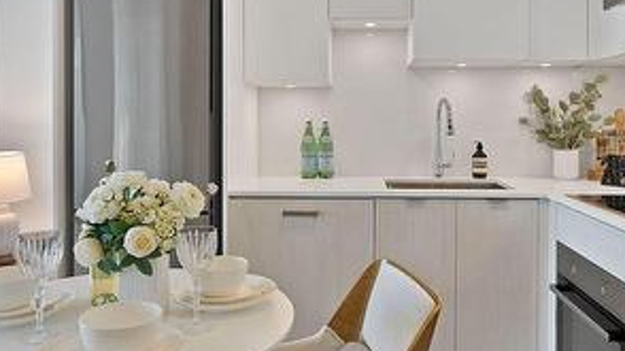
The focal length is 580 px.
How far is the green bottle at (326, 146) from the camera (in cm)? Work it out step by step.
Opposite edges: (325, 120), (326, 178)
Physical span: about 30.2 cm
Apparent span = sqrt((326 - 325)^2 + (178 - 120)^2) = 58 px
Depth = focal length * physical span / apparent span = 580 * 30.2 / 58 = 302.0 cm
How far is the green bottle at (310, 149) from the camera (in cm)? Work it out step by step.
Opposite edges: (309, 120), (309, 178)
Physical span: about 30.3 cm
Apparent span = 178 - 120 = 58 px
Depth = focal length * physical span / apparent span = 580 * 30.3 / 58 = 303.0 cm
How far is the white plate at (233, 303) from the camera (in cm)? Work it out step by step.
Opposite edges: (171, 305), (277, 286)
Physical span: about 27.9 cm
Apparent span = sqrt((277 - 171)^2 + (305 - 286)^2) = 108 px
Depth = focal length * physical span / apparent span = 580 * 27.9 / 108 = 149.8 cm
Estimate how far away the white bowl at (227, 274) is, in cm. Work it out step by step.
Opposite edges: (201, 276), (247, 276)
Physical span: about 11.8 cm
Apparent span = 247 - 201 = 46 px
Depth = focal length * physical span / apparent span = 580 * 11.8 / 46 = 148.8 cm
